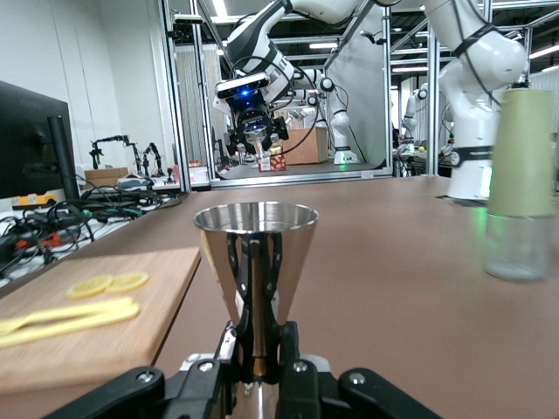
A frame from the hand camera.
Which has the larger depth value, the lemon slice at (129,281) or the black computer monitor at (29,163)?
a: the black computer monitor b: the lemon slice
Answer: a: the black computer monitor
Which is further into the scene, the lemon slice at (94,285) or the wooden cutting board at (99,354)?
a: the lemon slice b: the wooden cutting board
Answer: a: the lemon slice
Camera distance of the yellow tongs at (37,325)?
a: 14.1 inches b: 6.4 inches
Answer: a: 14.1 inches
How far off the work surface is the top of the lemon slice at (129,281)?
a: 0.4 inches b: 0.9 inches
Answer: b: 0.9 inches
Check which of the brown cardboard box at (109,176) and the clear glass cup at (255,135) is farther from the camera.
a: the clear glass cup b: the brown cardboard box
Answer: b: the brown cardboard box
